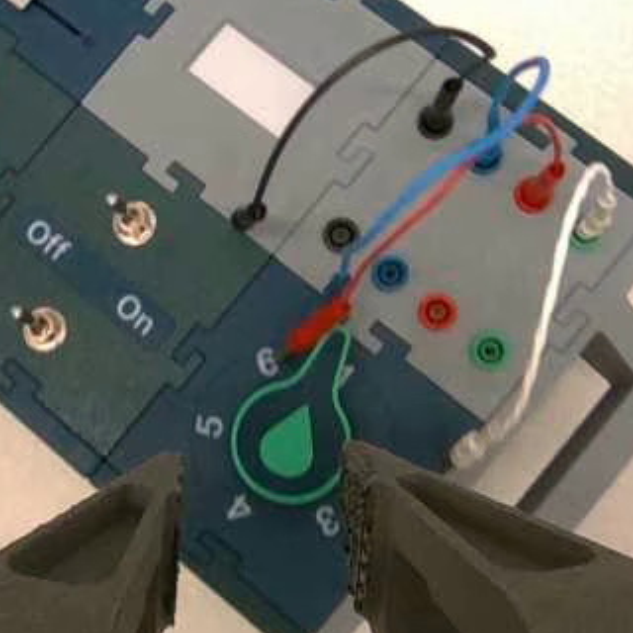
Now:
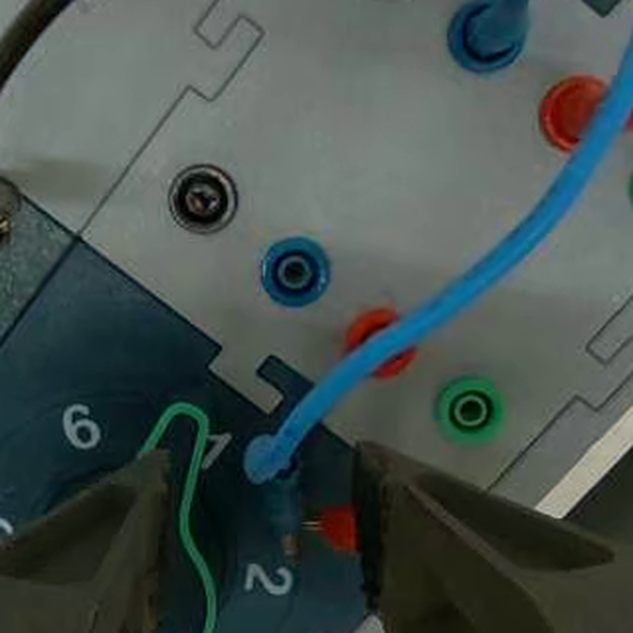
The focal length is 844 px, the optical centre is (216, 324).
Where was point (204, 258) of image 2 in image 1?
[340, 266]
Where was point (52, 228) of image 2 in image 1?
[258, 250]
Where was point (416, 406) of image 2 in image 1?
[458, 348]
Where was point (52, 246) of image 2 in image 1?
[258, 260]
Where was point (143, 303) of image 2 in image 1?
[306, 291]
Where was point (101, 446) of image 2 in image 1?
[278, 374]
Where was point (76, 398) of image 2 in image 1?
[265, 345]
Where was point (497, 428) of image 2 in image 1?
[506, 361]
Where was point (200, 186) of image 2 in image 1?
[340, 229]
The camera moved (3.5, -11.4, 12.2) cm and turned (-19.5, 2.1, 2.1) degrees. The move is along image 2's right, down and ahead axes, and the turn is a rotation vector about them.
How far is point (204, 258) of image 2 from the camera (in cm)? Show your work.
Match in image 1: (340, 266)
Lens distortion: small
Without the rotation = (340, 266) rotated by (19.5, -2.1, -2.1) degrees = (310, -45)
Parallax in y = -45 − 258 = -303 px
Pixels from centre = -45 − 324 = -369 px
Depth = (focal length × move down − pixels from centre × move ahead) / parallax = (844 × (-11.4) − (-369) × 12.2) / (-303) = (-9621.6 − (-4501.8)) / (-303) = -5119.8 / (-303) = 16.9 cm
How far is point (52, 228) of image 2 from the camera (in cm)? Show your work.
Match in image 1: (258, 250)
Lens distortion: small
Without the rotation = (258, 250) rotated by (19.5, -2.1, -2.1) degrees = (221, -62)
Parallax in y = -62 − 228 = -290 px
Pixels from centre = -62 − 324 = -386 px
Depth = (focal length × move down − pixels from centre × move ahead) / parallax = (844 × (-11.4) − (-386) × 12.2) / (-290) = (-9621.6 − (-4709.2)) / (-290) = -4912.4 / (-290) = 16.9 cm
